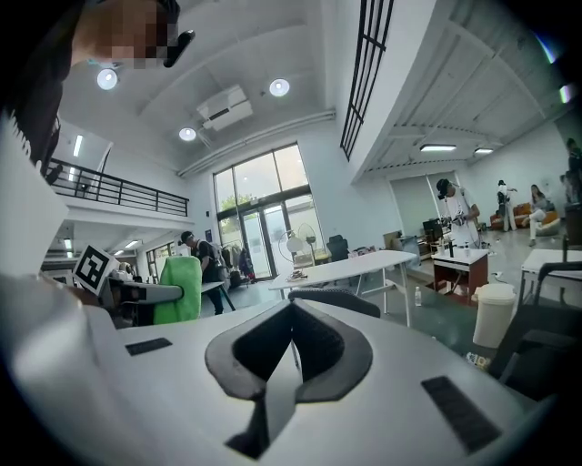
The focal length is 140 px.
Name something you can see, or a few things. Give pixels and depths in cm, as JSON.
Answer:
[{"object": "chair", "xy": [338, 301], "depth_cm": 48.1}]

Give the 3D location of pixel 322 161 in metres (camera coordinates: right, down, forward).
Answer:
(0.910, -2.158, 3.889)

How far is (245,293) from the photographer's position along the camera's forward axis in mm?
3318

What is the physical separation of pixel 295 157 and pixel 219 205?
10.440 ft

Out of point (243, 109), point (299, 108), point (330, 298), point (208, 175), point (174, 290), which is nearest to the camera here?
point (174, 290)

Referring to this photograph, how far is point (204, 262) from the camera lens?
5.859 feet

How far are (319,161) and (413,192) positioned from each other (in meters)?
3.179

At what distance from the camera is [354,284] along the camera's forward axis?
8.866ft

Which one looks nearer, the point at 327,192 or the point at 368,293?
the point at 368,293

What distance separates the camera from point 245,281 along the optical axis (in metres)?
4.072

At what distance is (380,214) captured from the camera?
11.612 ft

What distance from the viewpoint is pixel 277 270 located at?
4235 millimetres

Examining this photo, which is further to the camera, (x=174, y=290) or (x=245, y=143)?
(x=245, y=143)

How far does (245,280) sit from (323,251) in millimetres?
2552

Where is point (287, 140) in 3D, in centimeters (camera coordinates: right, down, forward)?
(-16.0, -307.9, 413.3)

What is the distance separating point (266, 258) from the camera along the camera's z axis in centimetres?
428.5

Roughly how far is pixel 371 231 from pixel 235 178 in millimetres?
4836

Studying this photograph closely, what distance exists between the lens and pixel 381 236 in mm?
3503
